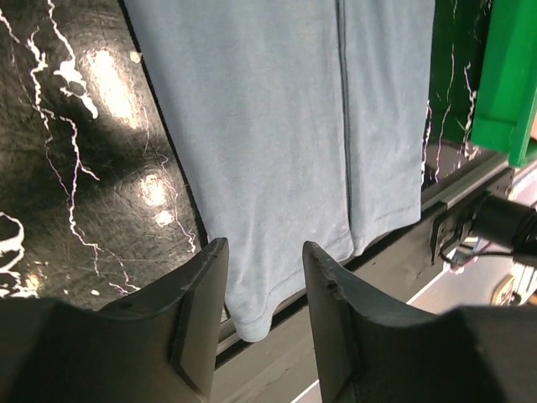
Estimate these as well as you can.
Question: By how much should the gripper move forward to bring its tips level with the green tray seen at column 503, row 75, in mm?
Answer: 233 mm

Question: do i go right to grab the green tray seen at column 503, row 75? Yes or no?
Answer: Yes

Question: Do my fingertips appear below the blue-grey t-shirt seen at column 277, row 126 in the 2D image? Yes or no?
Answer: Yes

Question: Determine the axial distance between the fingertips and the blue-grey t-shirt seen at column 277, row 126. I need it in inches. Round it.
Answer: 4 in

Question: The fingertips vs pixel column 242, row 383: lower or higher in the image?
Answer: Higher

